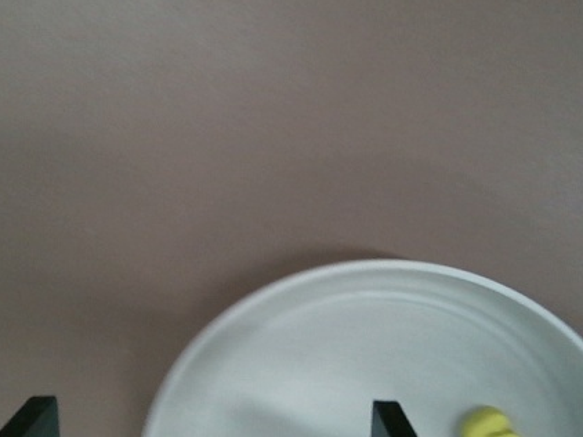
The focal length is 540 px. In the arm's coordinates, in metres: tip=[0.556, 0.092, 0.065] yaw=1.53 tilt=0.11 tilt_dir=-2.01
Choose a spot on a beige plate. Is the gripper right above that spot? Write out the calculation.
Beige plate: pixel (333, 347)
Where the gripper would land: (242, 351)
Gap right in the picture ≈ 0.038 m
Gap up in the picture ≈ 0.001 m
Picture right, in the arm's axes = (cos(yaw), sin(yaw)) = (cos(1.53), sin(1.53)) = (0.041, 0.999)
Picture up, in the arm's axes = (-sin(yaw), cos(yaw)) = (-0.999, 0.041)
Move = gap right × picture right + gap up × picture up = 0.038 × (0.041, 0.999) + 0.001 × (-0.999, 0.041) = (0.001, 0.038) m
Goal = tip + move = (0.556, 0.092) + (0.001, 0.038) = (0.557, 0.130) m
Length of the move = √(0.001² + 0.038²) = 0.038 m
Lined up (within 0.02 m)? 0.038 ≥ 0.02, so no
